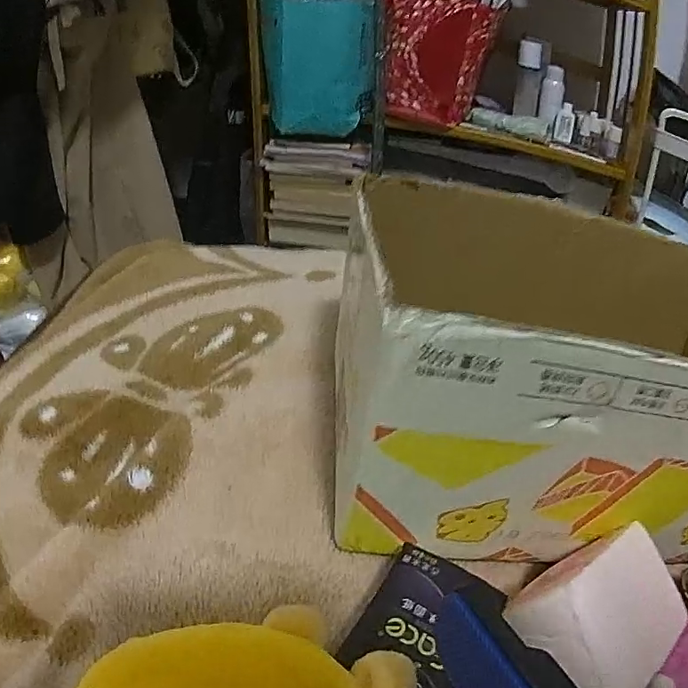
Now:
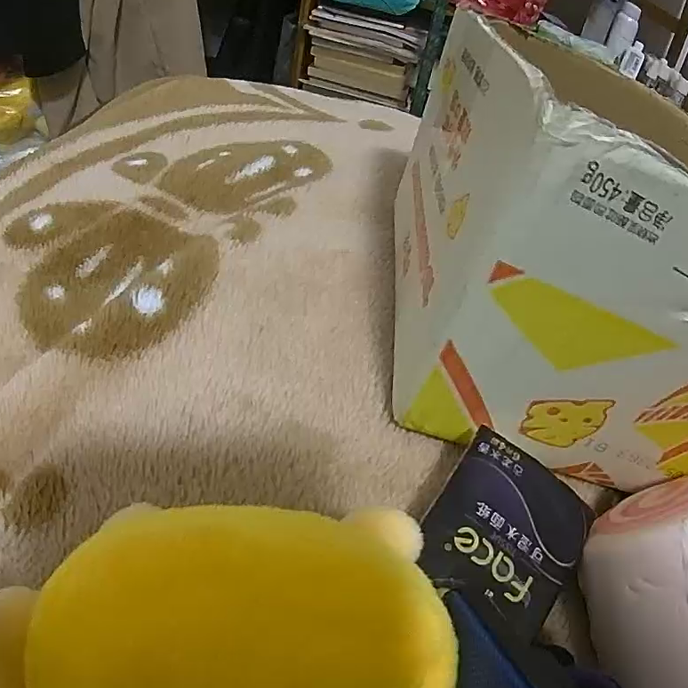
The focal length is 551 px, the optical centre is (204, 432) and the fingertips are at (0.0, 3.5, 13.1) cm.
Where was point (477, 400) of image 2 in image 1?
[395, 522]
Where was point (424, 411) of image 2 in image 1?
[357, 536]
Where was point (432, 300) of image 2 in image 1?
[348, 451]
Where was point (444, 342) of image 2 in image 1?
[356, 487]
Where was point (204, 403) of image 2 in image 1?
[189, 554]
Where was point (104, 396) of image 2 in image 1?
[115, 556]
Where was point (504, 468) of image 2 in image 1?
[424, 571]
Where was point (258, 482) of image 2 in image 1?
[234, 608]
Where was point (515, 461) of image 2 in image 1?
[432, 565]
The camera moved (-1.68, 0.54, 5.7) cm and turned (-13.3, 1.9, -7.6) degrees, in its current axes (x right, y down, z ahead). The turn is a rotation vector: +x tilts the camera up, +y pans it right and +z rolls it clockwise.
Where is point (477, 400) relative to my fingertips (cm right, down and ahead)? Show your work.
Same point in image 1: (395, 522)
Lens distortion: too large to triangulate
Estimated depth ≈ 15.1 cm
Right of the camera ≈ 8.2 cm
Down from the camera ≈ -1.0 cm
Offset = (right, down, depth) − fingertips = (8.2, -1.0, 15.1) − (0.0, 3.5, 13.1) = (8.2, -4.5, 2.0) cm
Between the fingers? no
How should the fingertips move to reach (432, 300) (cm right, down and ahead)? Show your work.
Same point in image 1: (348, 451)
Lens distortion: too large to triangulate
Estimated depth ≈ 14.5 cm
Right of the camera ≈ 6.5 cm
Down from the camera ≈ -3.8 cm
Offset = (right, down, depth) − fingertips = (6.5, -3.8, 14.5) − (0.0, 3.5, 13.1) = (6.5, -7.3, 1.4) cm
Between the fingers? no
